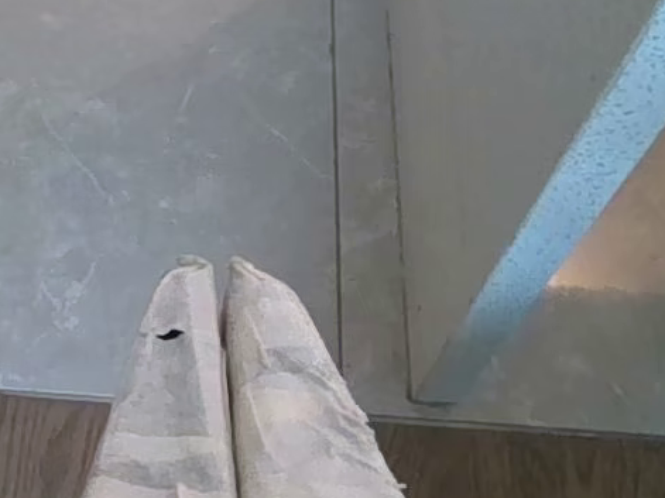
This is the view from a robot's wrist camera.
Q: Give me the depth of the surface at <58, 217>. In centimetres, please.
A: approximately 87.0cm
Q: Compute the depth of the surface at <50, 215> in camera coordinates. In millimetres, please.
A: approximately 870mm
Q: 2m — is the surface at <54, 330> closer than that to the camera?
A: yes
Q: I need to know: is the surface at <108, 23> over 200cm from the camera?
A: no
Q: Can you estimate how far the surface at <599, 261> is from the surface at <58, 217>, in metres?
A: approximately 0.520m
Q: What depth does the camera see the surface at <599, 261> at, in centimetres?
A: approximately 95.0cm
